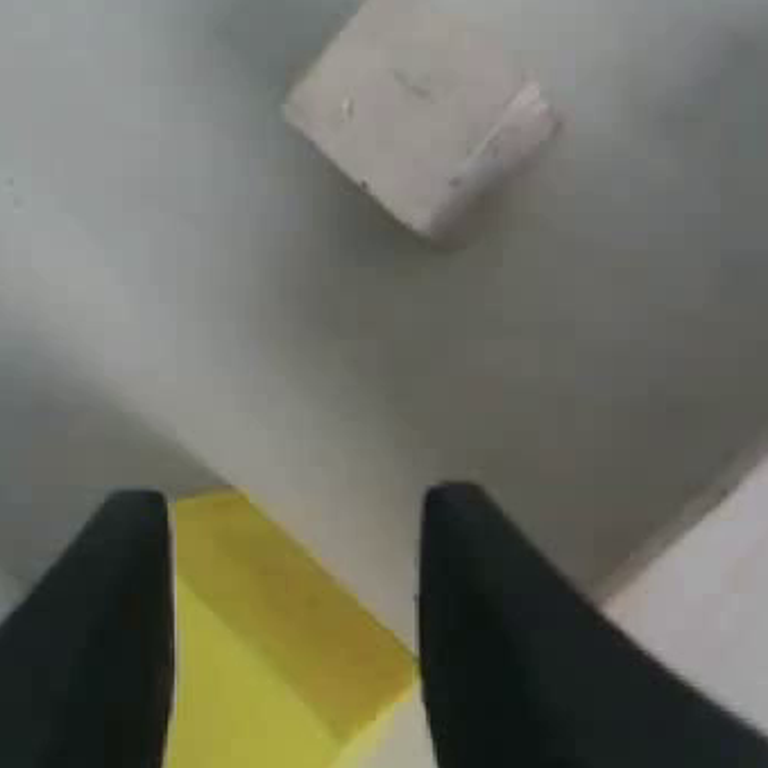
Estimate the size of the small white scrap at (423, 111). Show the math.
Real size ~ 4.9 cm
Opposite edges: (337, 36), (503, 181)
Size in the image = sqrt((503 - 337)**2 + (181 - 36)**2) = 220 px
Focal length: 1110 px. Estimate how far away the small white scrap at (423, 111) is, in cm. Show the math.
Distance from the camera = focal length * real size / size in the image = 1110 * 4.9 / 220 = 24.7 cm
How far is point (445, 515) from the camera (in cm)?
10.7
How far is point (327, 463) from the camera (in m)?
0.27
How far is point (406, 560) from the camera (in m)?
0.26
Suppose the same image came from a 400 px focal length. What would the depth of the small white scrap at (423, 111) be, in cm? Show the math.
Distance from the camera = focal length * real size / size in the image = 400 * 4.9 / 220 = 8.9 cm
